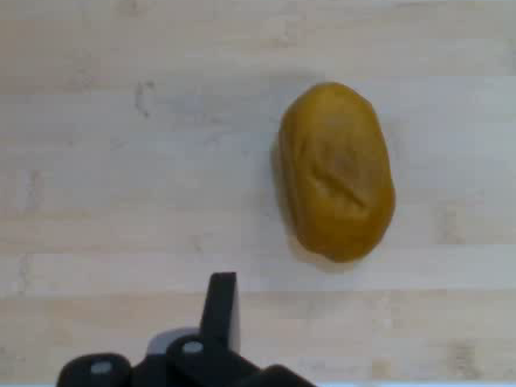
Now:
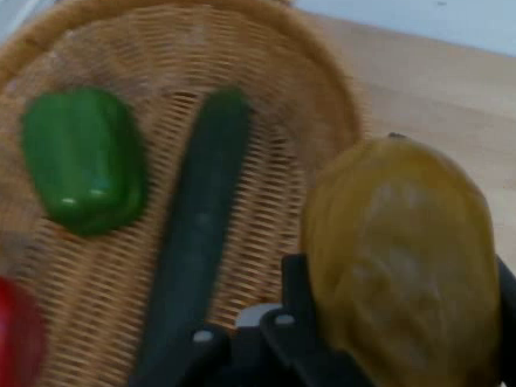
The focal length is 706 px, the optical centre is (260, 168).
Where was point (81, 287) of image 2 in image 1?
out of view
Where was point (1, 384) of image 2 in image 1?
out of view
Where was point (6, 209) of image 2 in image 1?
out of view
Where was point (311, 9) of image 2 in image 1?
out of view
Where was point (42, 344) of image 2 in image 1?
out of view
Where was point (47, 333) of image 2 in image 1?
out of view
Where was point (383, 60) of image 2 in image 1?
out of view
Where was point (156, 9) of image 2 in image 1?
out of view
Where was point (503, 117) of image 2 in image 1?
out of view
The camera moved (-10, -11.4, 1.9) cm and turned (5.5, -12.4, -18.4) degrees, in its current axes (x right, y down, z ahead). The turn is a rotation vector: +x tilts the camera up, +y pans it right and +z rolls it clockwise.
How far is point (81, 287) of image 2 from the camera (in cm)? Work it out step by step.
Same point in image 1: out of view, so can't triangulate
Depth by eye ≈ 42.9 cm
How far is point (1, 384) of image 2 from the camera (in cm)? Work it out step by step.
Same point in image 1: out of view, so can't triangulate
Depth by eye ≈ 36.5 cm
